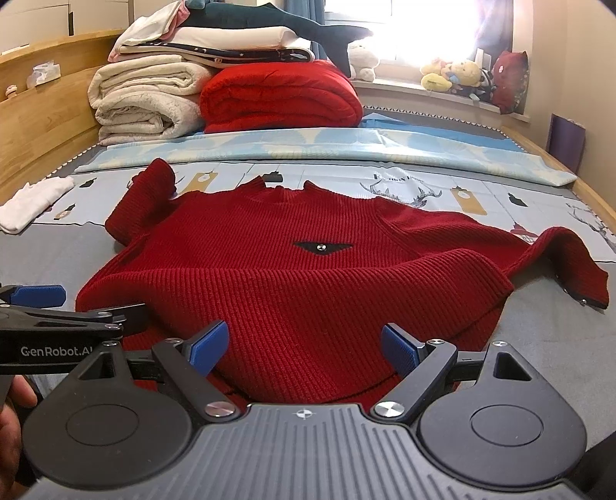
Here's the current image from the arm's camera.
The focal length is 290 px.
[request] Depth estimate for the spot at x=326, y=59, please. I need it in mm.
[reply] 967 millimeters
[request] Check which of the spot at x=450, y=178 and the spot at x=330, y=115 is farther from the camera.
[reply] The spot at x=330, y=115
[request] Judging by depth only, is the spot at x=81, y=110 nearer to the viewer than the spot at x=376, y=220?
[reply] No
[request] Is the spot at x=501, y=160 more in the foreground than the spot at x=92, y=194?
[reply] No
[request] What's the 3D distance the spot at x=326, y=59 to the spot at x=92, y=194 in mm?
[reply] 981 millimeters
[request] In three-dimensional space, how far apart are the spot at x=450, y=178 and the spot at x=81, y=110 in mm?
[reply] 1483 millimeters
